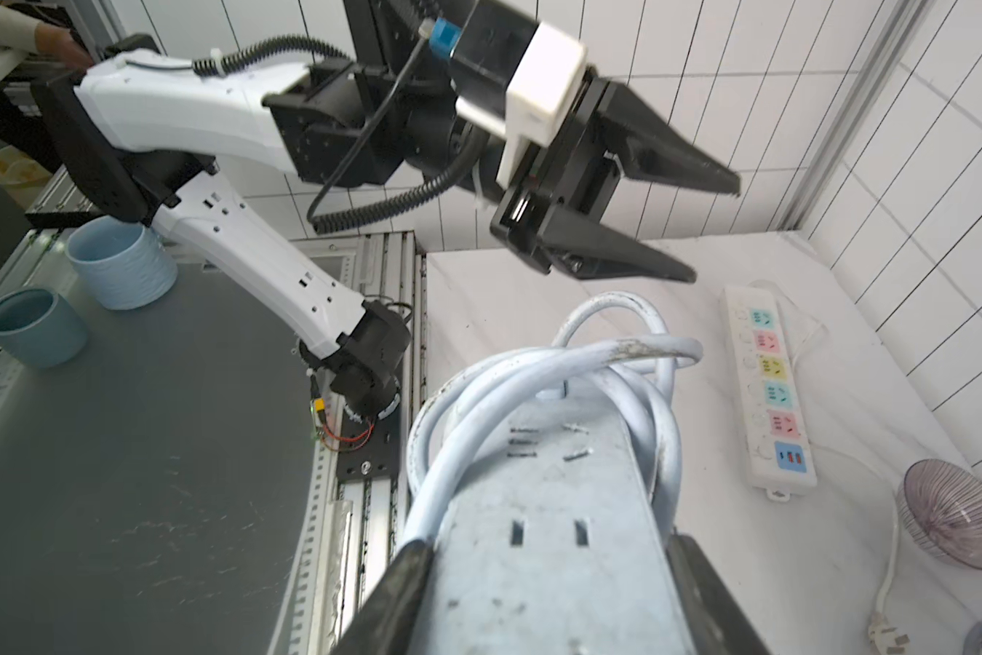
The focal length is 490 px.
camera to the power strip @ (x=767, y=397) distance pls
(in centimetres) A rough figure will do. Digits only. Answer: 66
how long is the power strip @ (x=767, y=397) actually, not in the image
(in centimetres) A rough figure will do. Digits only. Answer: 30
